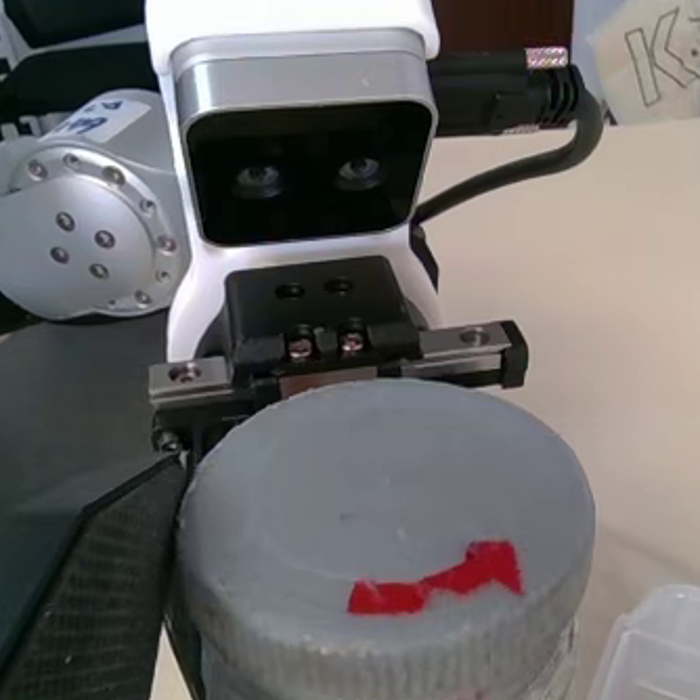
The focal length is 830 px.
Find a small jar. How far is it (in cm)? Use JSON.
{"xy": [384, 548], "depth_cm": 8.4}
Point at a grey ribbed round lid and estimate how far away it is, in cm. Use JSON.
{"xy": [369, 480], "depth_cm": 9.4}
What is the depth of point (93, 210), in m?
0.234
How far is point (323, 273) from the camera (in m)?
0.173
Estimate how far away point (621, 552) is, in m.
0.316
